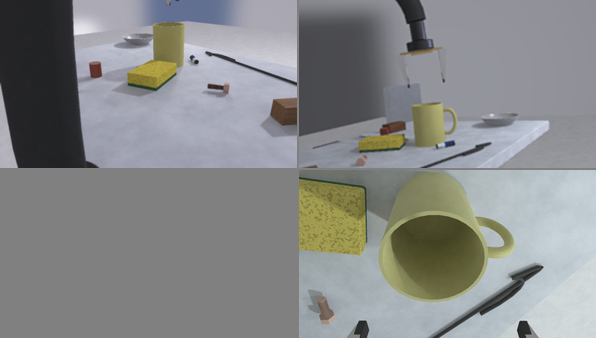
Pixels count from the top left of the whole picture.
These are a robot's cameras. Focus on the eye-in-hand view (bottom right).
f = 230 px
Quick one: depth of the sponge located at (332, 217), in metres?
~0.239 m
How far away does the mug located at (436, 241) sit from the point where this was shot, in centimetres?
~29.0 cm
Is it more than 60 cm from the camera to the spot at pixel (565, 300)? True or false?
true
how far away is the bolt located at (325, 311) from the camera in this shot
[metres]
~0.330 m
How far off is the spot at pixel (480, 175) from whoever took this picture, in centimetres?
~25.8 cm
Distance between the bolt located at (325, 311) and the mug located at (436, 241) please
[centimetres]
~19.2 cm
